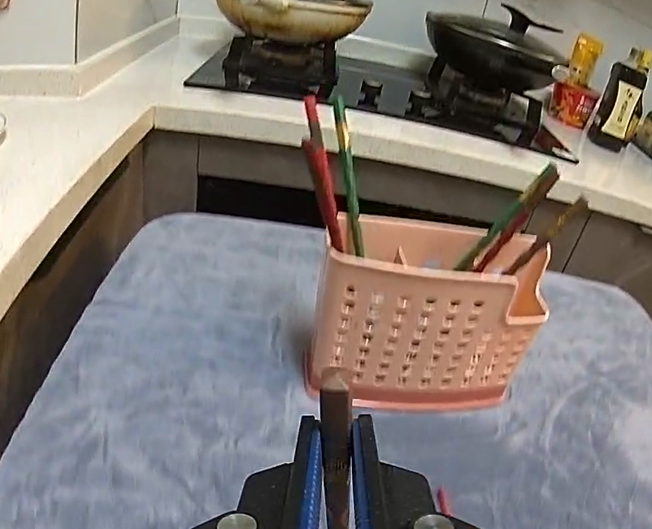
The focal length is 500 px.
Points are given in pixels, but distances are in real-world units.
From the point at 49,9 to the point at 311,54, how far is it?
0.538m

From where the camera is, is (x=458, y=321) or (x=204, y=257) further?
(x=204, y=257)

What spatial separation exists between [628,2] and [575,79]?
31.4cm

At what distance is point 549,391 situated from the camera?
451mm

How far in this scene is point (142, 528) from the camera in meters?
0.289

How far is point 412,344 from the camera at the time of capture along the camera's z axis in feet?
1.239

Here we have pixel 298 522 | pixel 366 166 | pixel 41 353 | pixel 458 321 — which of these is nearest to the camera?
pixel 298 522

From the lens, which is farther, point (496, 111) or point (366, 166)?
point (496, 111)

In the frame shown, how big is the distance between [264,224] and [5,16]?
0.590 metres

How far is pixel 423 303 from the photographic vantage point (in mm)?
348

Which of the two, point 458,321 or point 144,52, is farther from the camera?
point 144,52

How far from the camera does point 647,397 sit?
46.3cm

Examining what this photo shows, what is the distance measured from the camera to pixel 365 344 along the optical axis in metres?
0.374

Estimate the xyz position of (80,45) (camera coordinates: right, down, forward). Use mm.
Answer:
(-401, -364, 695)

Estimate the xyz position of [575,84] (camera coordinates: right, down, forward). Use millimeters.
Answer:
(645, -480, 1133)

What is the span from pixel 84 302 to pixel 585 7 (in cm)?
138.7

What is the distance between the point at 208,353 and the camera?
17.03 inches

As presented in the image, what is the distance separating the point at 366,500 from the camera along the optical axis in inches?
3.46

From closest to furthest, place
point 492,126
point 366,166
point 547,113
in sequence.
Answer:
point 366,166 → point 492,126 → point 547,113

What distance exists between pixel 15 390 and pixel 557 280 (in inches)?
26.52

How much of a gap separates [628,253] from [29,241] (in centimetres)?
102.0

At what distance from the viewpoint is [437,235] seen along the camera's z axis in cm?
39.1

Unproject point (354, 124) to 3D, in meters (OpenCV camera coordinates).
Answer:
(0.046, -0.228, 0.794)
